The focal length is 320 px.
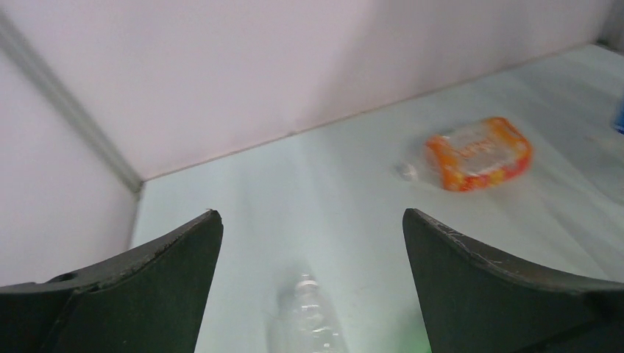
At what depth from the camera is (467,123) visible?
0.64 meters

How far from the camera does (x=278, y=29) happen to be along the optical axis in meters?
0.59

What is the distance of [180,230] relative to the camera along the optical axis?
4.56 inches

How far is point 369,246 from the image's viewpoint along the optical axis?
0.49 meters

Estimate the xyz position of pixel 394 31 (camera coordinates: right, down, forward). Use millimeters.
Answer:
(165, -298, 646)

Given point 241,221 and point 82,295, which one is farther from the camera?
point 241,221

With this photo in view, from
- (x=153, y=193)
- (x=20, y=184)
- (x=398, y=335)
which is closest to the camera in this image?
(x=398, y=335)

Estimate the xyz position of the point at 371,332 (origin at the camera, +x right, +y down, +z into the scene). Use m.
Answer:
(0.073, 0.198, 0.403)

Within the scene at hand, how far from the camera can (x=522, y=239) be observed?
1.471 ft

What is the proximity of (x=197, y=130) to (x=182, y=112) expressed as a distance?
5.2cm

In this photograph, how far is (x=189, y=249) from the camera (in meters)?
0.11

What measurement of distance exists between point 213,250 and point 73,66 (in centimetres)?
60.3

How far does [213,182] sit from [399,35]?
1.624 feet

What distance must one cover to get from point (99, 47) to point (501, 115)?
765mm

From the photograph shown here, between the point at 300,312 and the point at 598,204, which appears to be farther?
the point at 598,204

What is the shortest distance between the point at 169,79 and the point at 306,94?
0.903 ft

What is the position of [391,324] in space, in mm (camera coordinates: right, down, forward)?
(100, 189, 404)

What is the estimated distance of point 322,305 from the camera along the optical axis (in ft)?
1.41

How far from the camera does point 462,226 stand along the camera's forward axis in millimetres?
481

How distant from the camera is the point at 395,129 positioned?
0.67 meters

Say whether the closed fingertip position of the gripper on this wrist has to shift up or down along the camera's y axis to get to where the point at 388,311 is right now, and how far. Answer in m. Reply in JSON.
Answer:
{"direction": "down", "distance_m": 0.160}

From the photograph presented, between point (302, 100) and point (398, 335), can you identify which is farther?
point (302, 100)

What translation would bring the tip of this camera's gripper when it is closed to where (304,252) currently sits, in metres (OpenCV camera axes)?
(-0.014, 0.102, 0.355)

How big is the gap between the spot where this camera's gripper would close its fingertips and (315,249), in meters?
0.37

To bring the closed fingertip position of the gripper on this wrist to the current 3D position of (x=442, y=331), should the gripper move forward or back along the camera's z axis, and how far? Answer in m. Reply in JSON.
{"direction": "back", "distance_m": 0.051}

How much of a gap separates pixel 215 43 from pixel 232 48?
1.27 inches

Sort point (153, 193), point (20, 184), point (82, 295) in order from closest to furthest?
1. point (82, 295)
2. point (20, 184)
3. point (153, 193)
